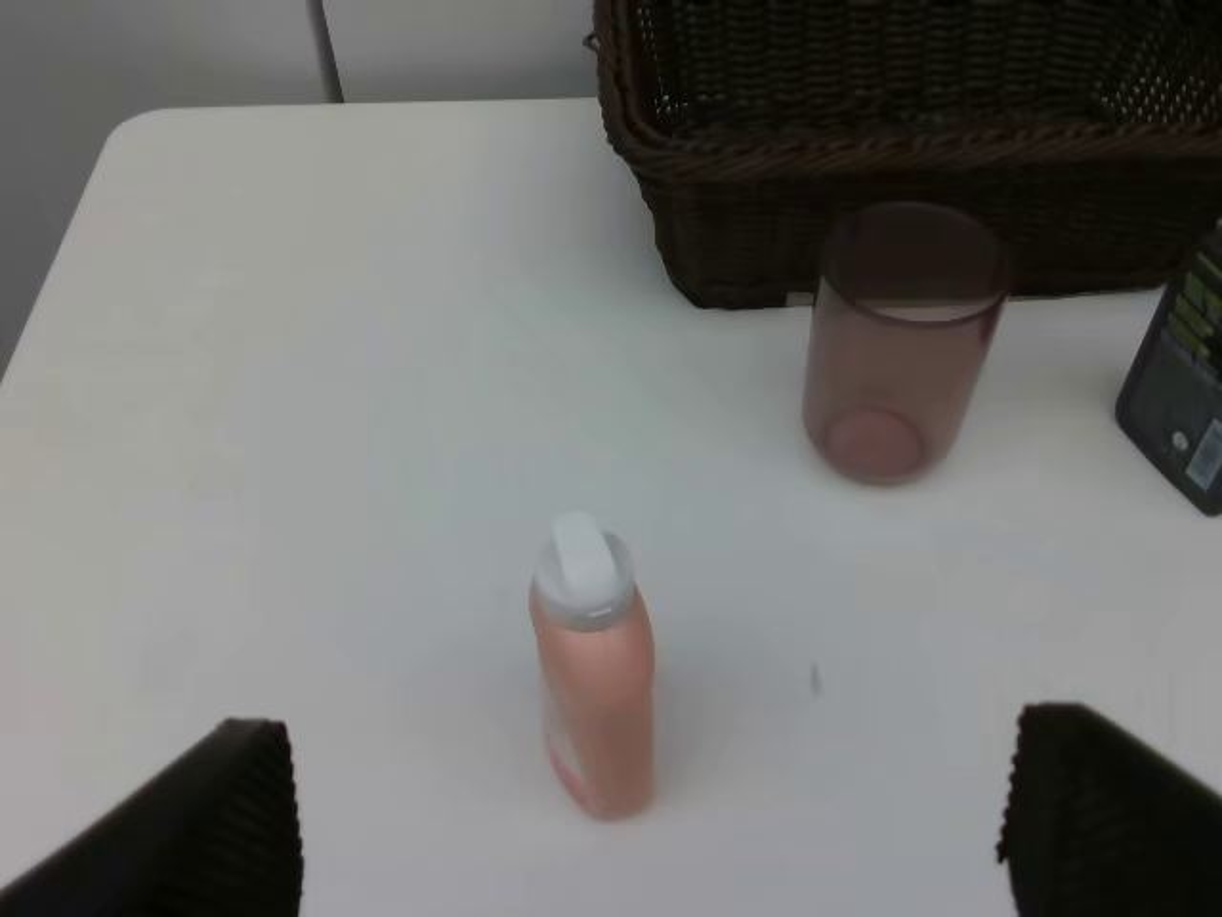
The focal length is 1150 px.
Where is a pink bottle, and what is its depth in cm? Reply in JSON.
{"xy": [596, 677], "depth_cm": 31.9}
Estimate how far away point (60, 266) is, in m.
0.568
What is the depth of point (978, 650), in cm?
42.1
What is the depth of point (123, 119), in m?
0.688
